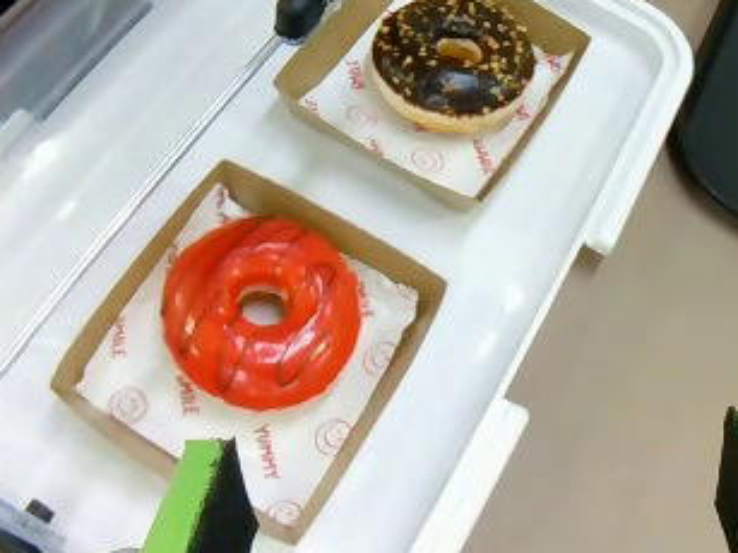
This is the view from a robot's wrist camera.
Prompt: Is the camera more than 28 cm away from the spot at (599, 421)?
Response: Yes.

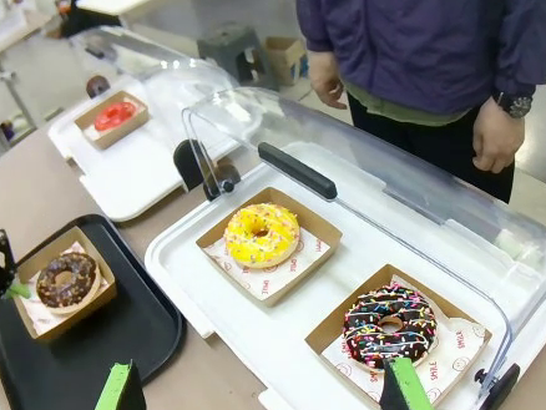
Prompt: Is the camera more than 74 cm away from the spot at (24, 344)?
Response: No.

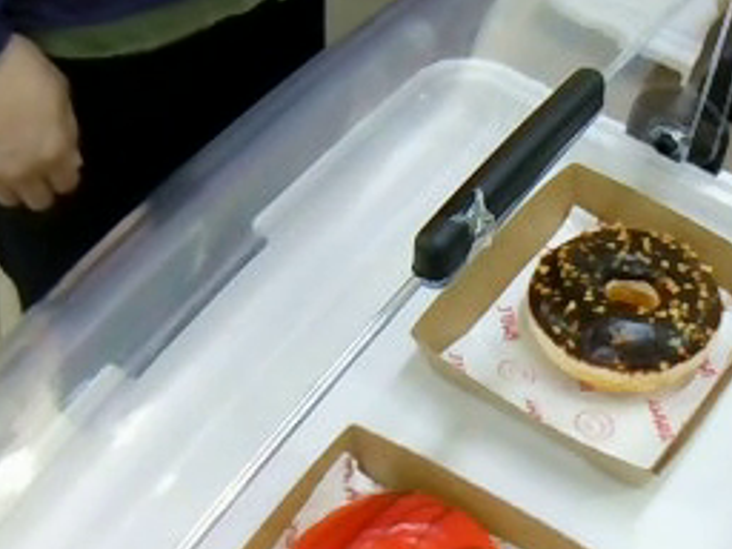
Prompt: Is the camera more than 20 cm away from the spot at (261, 538)?
Response: Yes.

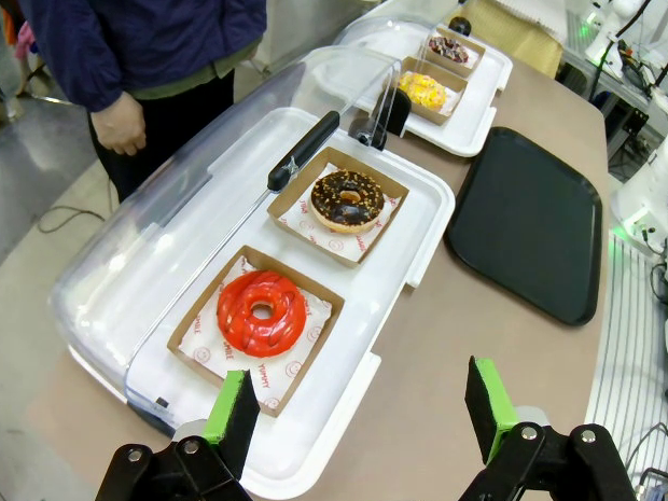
Prompt: Is the camera more than 70 cm away from the spot at (261, 349)?
Response: No.

